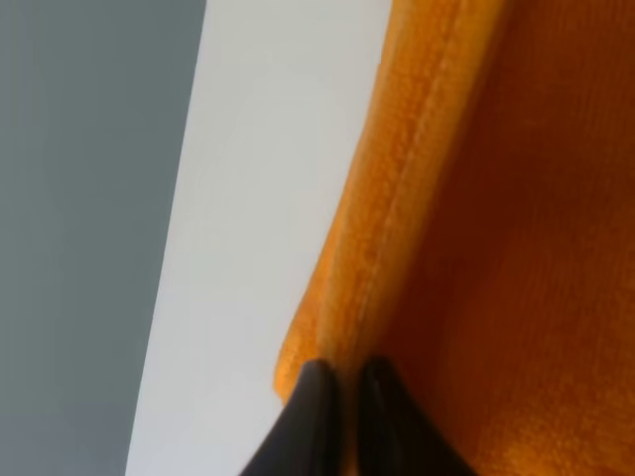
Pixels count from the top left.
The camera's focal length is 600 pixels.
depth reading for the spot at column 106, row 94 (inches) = 11
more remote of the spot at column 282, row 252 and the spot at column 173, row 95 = spot at column 173, row 95
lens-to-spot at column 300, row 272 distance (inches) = 8
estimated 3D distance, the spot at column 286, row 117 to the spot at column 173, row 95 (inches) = 3
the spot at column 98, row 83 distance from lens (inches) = 11
